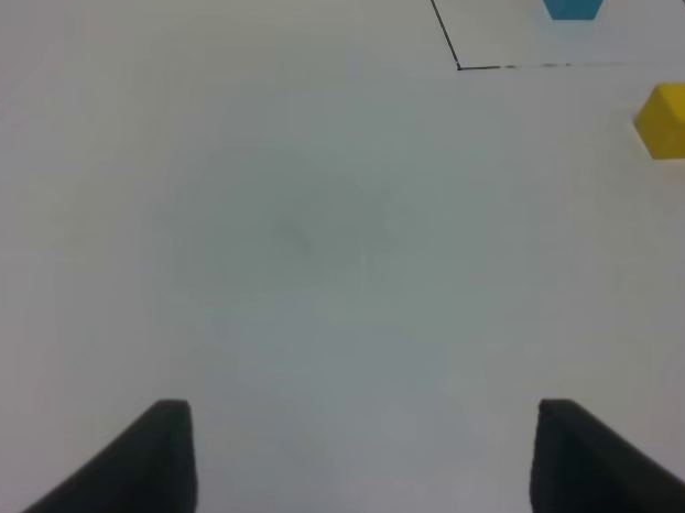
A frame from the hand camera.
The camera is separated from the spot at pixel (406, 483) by 334 millimetres.
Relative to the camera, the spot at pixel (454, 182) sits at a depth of 456 millimetres.
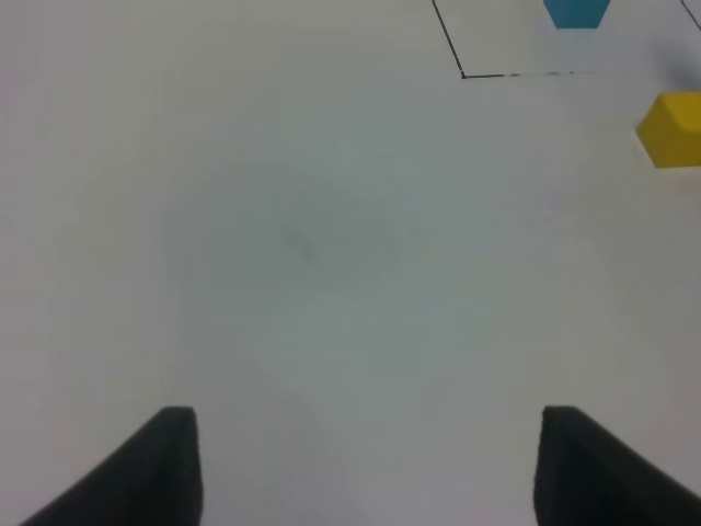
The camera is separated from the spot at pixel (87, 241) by 400 millimetres.
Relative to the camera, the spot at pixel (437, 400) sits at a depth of 365 millimetres.
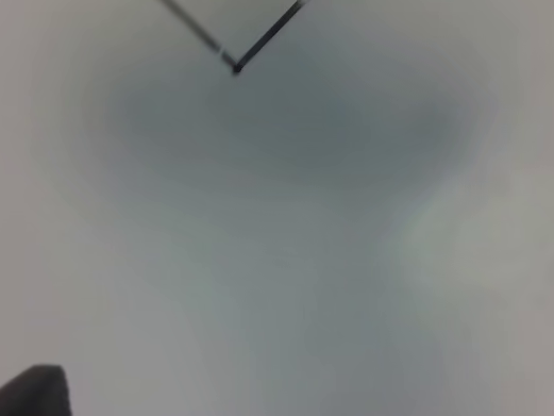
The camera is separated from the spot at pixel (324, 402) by 276 millimetres.
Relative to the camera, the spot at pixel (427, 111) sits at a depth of 241 millimetres.
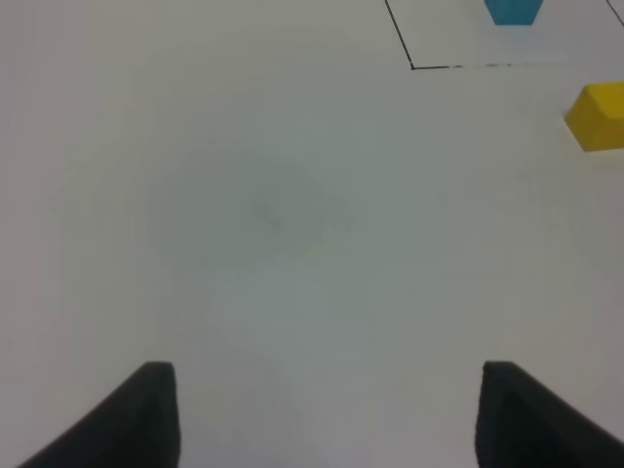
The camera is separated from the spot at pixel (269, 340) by 362 millimetres.
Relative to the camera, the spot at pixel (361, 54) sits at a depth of 531 millimetres.
